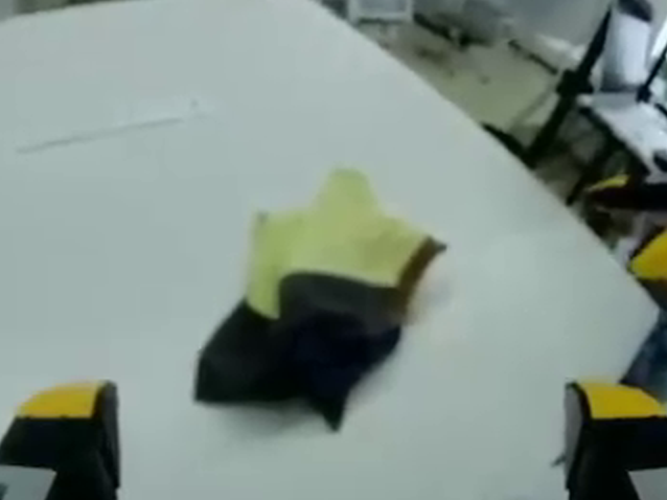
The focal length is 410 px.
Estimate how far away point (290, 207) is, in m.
0.44
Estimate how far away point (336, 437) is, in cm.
27.8
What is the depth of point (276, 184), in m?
0.47
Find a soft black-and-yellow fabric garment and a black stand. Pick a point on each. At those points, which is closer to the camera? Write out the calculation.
Soft black-and-yellow fabric garment: at (334, 265), depth ≈ 30.0 cm
Black stand: at (577, 81), depth ≈ 70.0 cm
Compare the depths: 30.0 < 70.0
Answer: soft black-and-yellow fabric garment
